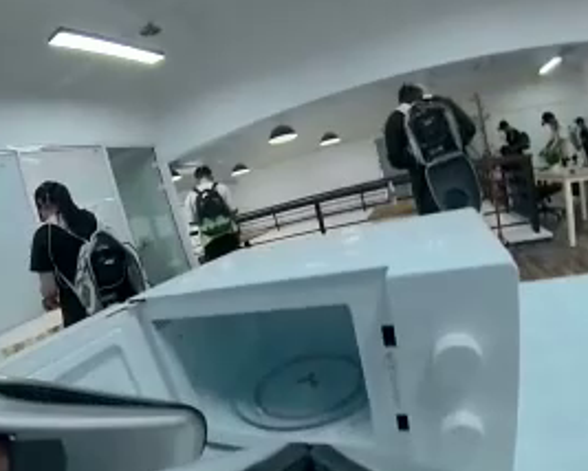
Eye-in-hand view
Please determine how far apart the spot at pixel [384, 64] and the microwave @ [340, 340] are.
Estimated: 3.67 m.
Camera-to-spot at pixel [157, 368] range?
Roughly 0.41 m.
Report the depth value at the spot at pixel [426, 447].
0.25 m or so.
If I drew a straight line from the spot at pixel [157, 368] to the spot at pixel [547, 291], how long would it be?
About 0.82 m apart.
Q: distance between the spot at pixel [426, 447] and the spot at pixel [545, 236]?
approx 3.88 m
